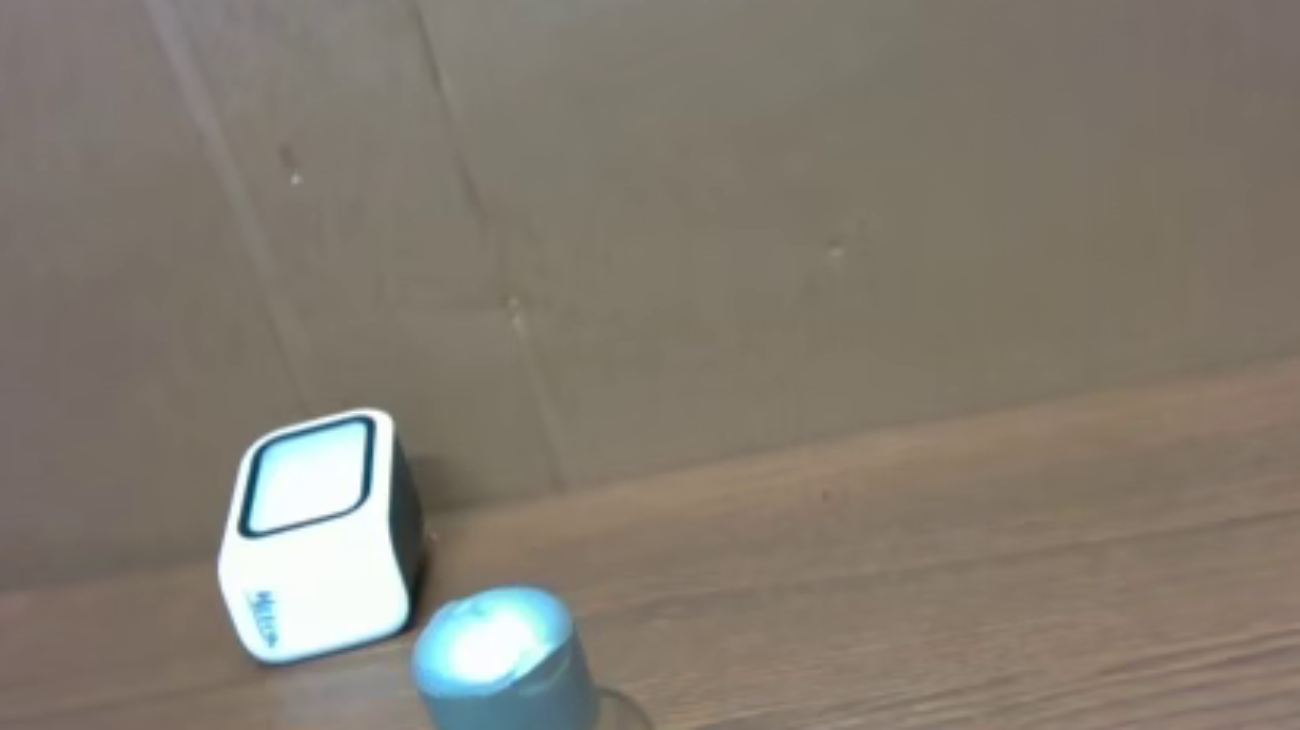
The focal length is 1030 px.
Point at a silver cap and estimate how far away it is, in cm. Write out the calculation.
Location: (501, 662)
Edges: (432, 710), (582, 660)
Apparent size = √((582 − 432)² + (710 − 660)²) = 158 px
True size ≈ 2.8 cm
Depth = focal length × true size / apparent size = 1030 × 2.8 / 158 = 18.3 cm
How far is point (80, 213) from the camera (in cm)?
60.6
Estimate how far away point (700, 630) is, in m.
0.47
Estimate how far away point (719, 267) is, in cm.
59.4
